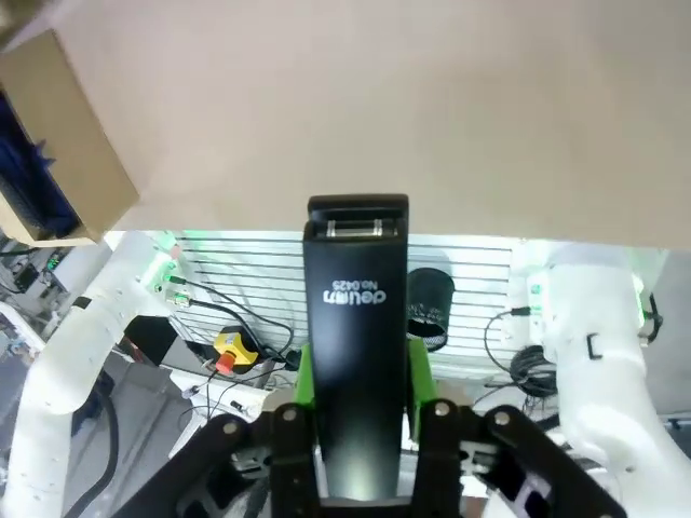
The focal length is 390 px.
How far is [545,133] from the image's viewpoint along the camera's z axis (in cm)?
24.9

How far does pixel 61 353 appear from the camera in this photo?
502mm

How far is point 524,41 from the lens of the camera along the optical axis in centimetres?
20.8

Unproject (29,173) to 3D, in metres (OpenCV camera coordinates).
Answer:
(-0.391, -0.115, 0.357)

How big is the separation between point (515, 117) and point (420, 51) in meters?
0.083

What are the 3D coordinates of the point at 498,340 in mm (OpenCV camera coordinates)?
(267, 131, 644)

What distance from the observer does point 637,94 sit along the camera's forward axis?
20.0 centimetres

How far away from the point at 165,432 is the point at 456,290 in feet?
12.296

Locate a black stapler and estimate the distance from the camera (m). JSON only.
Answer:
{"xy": [356, 292], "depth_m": 0.109}

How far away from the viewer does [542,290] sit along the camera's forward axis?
0.493m

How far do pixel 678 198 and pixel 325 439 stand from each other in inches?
12.96

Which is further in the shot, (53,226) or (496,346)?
(496,346)

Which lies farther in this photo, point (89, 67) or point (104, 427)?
point (104, 427)

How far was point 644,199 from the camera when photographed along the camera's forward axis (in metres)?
0.252

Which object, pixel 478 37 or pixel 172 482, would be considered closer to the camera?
pixel 172 482

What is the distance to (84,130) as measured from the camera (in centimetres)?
33.9

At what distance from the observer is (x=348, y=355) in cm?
11.3

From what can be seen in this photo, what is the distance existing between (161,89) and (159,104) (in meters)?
0.018
